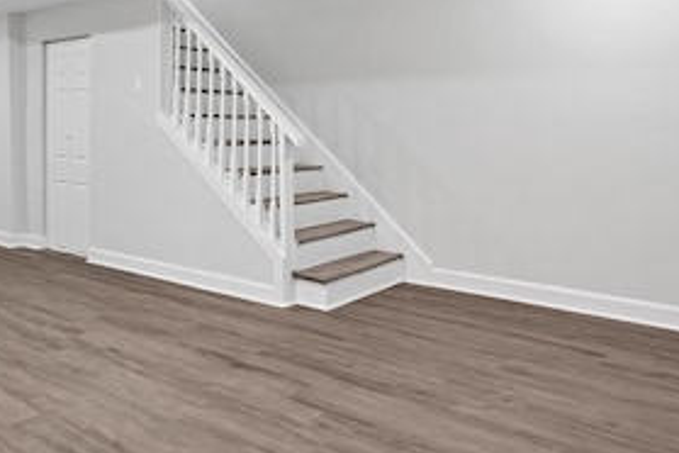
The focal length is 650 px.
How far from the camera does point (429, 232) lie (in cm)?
504

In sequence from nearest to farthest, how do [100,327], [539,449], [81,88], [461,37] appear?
[539,449] < [100,327] < [461,37] < [81,88]

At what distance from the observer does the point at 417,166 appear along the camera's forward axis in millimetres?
5002

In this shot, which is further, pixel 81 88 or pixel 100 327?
pixel 81 88

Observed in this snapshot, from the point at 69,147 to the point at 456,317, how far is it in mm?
3825

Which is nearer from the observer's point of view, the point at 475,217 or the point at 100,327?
the point at 100,327

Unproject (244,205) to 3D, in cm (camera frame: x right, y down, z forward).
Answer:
(-68, -17, 454)

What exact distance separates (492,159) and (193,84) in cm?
243

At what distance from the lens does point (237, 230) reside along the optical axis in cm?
458

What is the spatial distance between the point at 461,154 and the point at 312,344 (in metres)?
1.89

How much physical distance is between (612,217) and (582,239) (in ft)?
0.76

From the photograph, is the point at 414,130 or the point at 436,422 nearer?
the point at 436,422

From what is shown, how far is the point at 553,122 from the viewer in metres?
4.40

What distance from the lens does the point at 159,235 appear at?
507 cm

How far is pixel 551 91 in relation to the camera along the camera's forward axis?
14.3ft

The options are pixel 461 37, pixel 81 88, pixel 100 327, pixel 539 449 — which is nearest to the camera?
pixel 539 449

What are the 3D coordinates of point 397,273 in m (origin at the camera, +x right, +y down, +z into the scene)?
(0.41, 0.32, 5.13)

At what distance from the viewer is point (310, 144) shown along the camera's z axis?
5.52 metres

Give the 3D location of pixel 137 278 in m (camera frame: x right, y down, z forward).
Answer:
(-1.61, 0.39, 5.09)

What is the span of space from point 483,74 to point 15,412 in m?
3.54

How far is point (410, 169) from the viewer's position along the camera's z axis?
5.04 metres

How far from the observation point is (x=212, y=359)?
3445 millimetres

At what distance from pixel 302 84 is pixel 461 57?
144 cm
